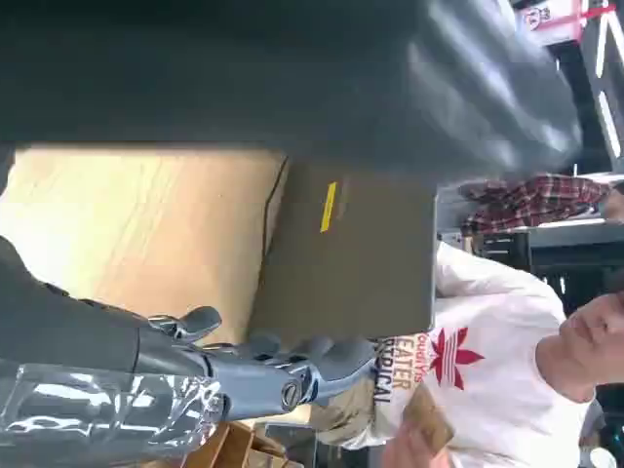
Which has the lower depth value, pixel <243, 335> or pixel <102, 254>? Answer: pixel <102, 254>
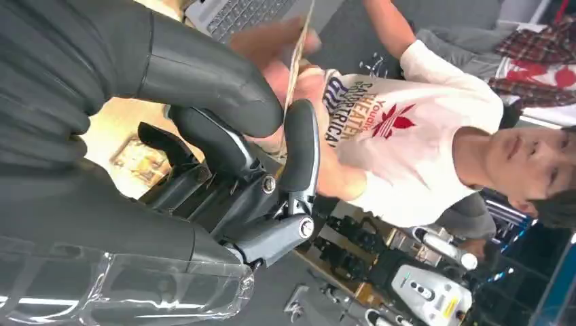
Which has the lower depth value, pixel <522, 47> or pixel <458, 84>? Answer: pixel <458, 84>
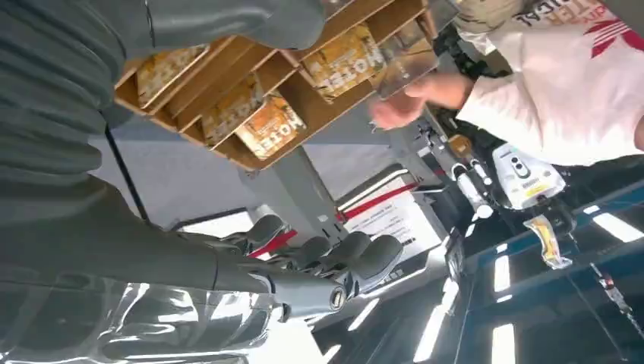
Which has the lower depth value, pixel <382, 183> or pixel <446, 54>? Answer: pixel <446, 54>
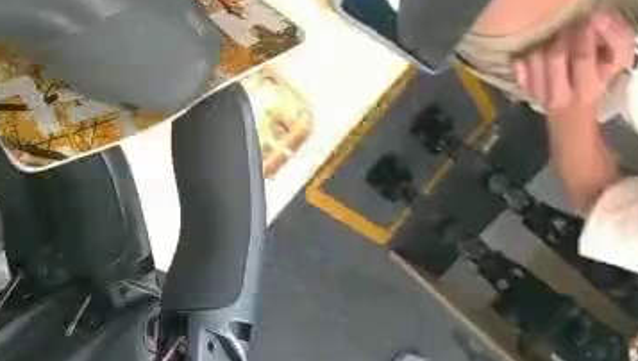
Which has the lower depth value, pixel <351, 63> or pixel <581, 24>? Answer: pixel <351, 63>
